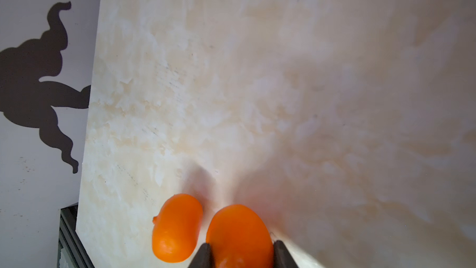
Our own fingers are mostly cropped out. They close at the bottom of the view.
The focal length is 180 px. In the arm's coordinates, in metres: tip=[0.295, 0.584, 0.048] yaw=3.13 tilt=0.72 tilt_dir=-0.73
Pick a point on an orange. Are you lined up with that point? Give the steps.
Orange: at (240, 262)
Going straight down, the gripper lands at: (240, 251)
Offset right in the picture ≈ 0.008 m
Offset up in the picture ≈ 0.003 m
Picture right, in the arm's axes = (cos(yaw), sin(yaw)) = (cos(3.13), sin(3.13)) = (-1.000, 0.012)
Picture up, in the arm's axes = (-sin(yaw), cos(yaw)) = (-0.012, -1.000)
Move = offset right * picture right + offset up * picture up = 0.008 * (-1.000, 0.012) + 0.003 * (-0.012, -1.000) = (-0.008, -0.003) m
Goal = tip + move = (0.295, 0.584) + (-0.008, -0.003) = (0.287, 0.581) m
Distance to move = sqrt((-0.008)^2 + (-0.003)^2) = 0.009 m
Lined up (within 0.02 m)? 0.009 < 0.02, so yes
